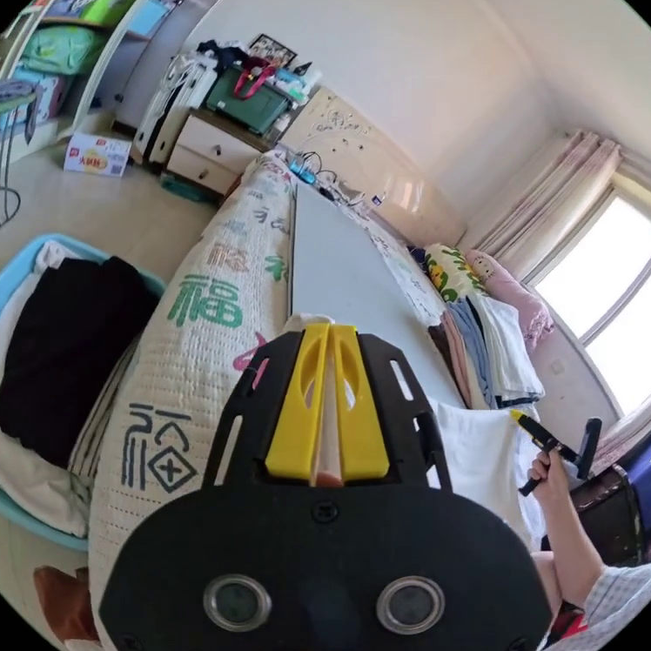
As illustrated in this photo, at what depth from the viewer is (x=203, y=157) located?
0.998 meters

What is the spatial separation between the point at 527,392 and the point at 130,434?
2.558ft

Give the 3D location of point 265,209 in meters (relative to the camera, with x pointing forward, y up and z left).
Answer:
(0.573, 0.296, 0.154)

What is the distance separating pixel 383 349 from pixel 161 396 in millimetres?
178

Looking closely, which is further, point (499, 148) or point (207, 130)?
point (499, 148)

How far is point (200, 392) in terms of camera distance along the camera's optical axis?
0.187 m

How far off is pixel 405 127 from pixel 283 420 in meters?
2.087

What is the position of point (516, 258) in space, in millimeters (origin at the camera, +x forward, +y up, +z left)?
(1511, 513, -1494)

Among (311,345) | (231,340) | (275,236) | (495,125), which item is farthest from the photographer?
(495,125)

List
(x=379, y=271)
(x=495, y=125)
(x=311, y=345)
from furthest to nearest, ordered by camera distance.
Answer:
(x=495, y=125)
(x=379, y=271)
(x=311, y=345)

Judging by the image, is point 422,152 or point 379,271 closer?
point 379,271

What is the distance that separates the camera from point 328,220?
2.671ft

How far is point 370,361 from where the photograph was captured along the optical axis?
95 mm

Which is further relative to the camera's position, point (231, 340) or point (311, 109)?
point (311, 109)

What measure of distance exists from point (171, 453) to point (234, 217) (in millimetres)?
460

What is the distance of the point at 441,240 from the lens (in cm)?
211.7

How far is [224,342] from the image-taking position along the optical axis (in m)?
0.238

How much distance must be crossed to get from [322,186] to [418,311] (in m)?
0.890

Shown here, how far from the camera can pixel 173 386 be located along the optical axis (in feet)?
0.585

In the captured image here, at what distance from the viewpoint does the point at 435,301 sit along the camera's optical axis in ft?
3.617

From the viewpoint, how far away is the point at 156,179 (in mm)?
1038

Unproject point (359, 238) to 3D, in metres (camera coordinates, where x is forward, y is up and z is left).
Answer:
(0.931, 0.345, -0.133)

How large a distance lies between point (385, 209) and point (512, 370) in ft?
5.567
